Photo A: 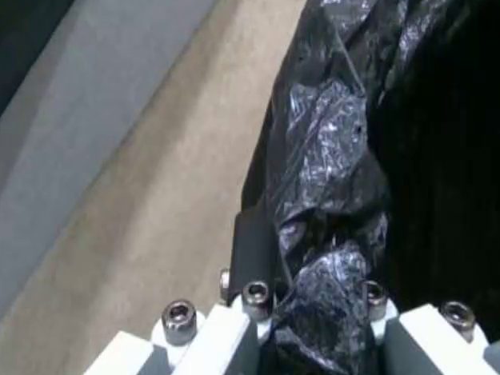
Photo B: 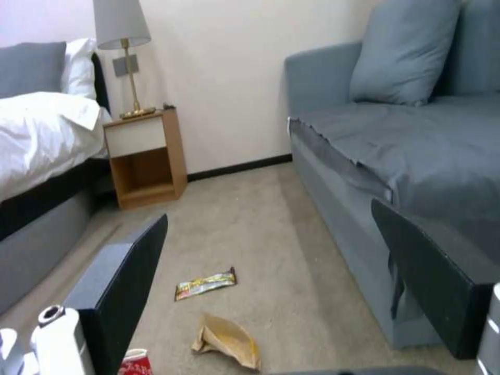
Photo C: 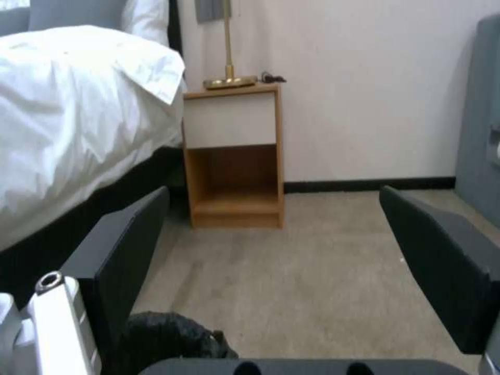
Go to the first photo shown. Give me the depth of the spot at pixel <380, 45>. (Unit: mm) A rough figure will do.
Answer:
127 millimetres.
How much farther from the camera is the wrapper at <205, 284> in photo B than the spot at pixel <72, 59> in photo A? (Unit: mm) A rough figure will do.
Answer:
450 millimetres.
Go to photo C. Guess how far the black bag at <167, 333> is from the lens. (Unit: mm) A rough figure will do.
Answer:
296 millimetres.
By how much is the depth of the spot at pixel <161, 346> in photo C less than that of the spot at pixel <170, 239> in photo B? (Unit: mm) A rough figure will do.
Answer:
925 millimetres.
